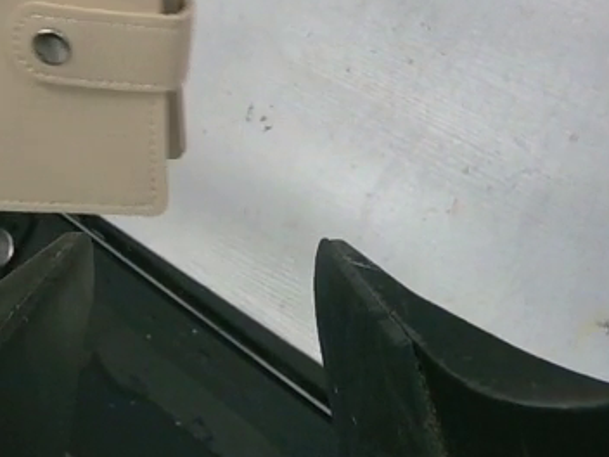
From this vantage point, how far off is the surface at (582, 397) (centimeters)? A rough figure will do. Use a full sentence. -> From where the picture was taken, the surface at (582, 397) is about 7 cm away.
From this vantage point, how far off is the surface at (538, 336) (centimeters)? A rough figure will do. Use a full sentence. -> From where the picture was taken, the surface at (538, 336) is about 41 cm away.
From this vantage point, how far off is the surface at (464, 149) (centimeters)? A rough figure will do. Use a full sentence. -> From where the picture was taken, the surface at (464, 149) is about 43 cm away.
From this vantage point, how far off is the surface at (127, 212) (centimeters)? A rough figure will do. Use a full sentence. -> From where the picture was taken, the surface at (127, 212) is about 19 cm away.
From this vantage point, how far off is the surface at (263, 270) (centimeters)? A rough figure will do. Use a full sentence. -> From where the picture was taken, the surface at (263, 270) is about 46 cm away.
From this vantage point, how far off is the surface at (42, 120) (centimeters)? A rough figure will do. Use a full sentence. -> From where the picture was taken, the surface at (42, 120) is about 17 cm away.
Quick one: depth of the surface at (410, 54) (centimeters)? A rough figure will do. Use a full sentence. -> The range from the camera to the surface at (410, 54) is 44 cm.
